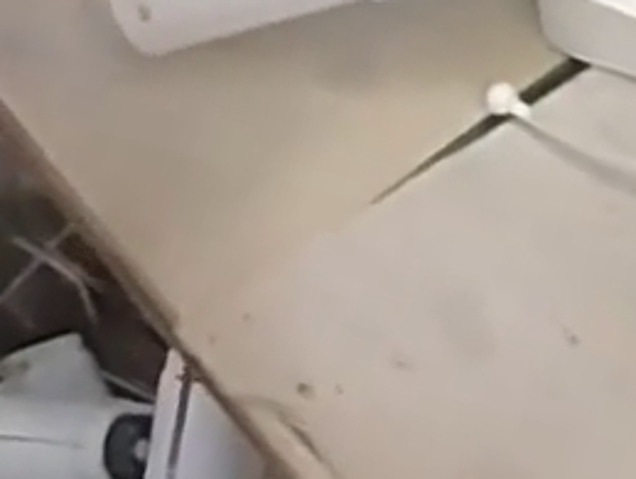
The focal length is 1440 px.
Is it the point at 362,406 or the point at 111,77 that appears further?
the point at 111,77

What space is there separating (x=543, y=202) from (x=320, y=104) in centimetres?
10.9

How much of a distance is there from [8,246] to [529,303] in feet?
2.294

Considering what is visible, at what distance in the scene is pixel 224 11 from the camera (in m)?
0.587

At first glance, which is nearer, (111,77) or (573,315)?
(573,315)

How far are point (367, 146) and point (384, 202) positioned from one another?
0.094ft

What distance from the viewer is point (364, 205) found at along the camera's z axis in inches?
23.61

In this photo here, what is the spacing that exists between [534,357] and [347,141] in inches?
5.08

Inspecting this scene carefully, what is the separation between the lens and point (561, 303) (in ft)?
1.856

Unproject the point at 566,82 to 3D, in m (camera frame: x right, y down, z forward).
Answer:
(0.107, -0.067, 0.612)

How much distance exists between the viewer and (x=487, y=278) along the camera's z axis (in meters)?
0.574

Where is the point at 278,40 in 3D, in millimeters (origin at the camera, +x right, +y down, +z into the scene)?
(-18, -89, 643)

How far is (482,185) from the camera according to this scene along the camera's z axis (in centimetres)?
59.6

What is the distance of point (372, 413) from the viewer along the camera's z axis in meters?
0.545

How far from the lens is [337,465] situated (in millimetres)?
543

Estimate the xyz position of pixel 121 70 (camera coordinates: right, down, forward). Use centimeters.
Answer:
(-8.5, -7.4, 63.3)

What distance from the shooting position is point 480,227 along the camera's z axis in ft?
1.921

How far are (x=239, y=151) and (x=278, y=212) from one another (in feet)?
0.119

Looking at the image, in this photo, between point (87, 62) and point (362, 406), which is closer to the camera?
point (362, 406)

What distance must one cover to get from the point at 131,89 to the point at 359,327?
15.3cm

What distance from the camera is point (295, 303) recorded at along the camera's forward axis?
22.62 inches
